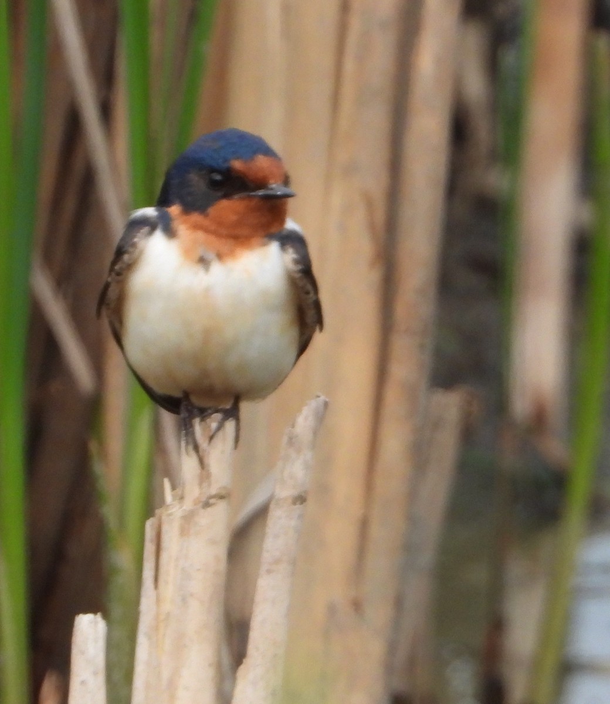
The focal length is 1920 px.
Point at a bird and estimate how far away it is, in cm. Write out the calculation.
Position in the image: (214, 282)
Edge pixels: (192, 443), (231, 127)
Apparent size = √((231 − 192)² + (443 − 127)²) = 318 px
Physical size ≈ 8.4 cm
Depth = focal length × physical size ÷ apparent size = 1920 × 8.4 ÷ 318 = 50.7 cm
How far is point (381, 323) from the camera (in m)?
0.53
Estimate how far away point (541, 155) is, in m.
0.68
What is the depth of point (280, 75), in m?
0.55
